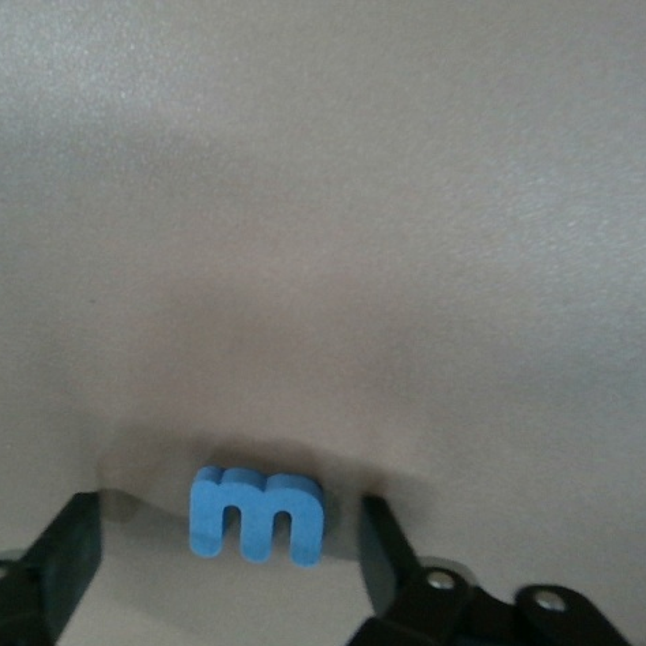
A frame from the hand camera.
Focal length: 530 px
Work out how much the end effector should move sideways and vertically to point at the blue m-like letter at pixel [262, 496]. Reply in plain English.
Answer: Centering the claw on the blue m-like letter at pixel [262, 496] means moving it 10 millimetres to the right and 22 millimetres up.
